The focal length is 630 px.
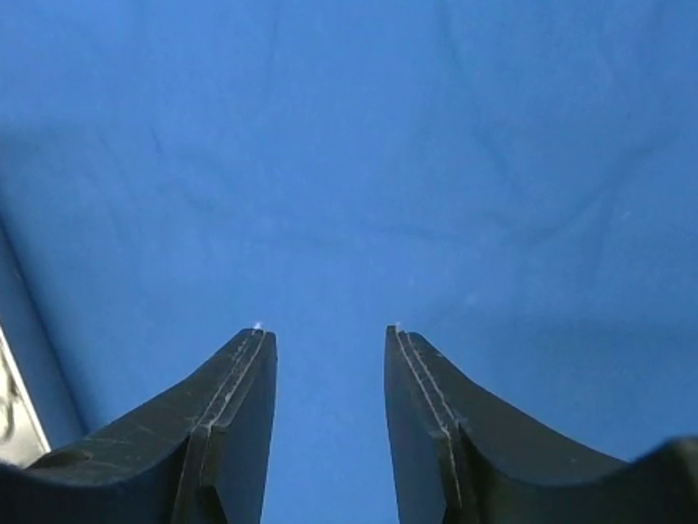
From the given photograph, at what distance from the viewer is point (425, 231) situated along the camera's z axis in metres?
0.324

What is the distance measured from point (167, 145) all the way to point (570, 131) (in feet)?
0.705

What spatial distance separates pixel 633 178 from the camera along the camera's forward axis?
0.997ft

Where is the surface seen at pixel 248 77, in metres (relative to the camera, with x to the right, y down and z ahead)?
(-0.055, -0.101, 0.338)

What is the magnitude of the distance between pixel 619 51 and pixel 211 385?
0.280 m

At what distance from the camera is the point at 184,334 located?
0.353 meters

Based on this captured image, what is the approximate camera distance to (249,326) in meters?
0.346

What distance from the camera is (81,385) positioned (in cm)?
36.8

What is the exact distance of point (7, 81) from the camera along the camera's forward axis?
36.5 cm

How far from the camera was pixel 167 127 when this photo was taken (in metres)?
0.348

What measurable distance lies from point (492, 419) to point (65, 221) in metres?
0.337

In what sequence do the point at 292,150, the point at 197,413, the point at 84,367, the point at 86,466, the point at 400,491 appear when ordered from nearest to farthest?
the point at 86,466 → the point at 197,413 → the point at 400,491 → the point at 292,150 → the point at 84,367

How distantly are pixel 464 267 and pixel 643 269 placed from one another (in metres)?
0.085

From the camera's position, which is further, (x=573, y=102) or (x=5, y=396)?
(x=5, y=396)

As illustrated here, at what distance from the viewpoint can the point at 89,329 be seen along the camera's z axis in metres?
0.365

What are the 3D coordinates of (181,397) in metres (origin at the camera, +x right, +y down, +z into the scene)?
(-0.026, 0.021, 0.096)

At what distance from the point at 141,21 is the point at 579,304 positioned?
11.07 inches

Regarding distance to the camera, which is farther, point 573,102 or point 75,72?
point 75,72

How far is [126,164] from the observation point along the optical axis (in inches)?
13.94

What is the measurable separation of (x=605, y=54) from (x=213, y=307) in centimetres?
24.1

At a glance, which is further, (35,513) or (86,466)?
(86,466)

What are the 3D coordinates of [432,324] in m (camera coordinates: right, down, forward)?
(0.043, 0.032, 0.326)

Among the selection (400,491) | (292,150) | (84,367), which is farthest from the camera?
(84,367)
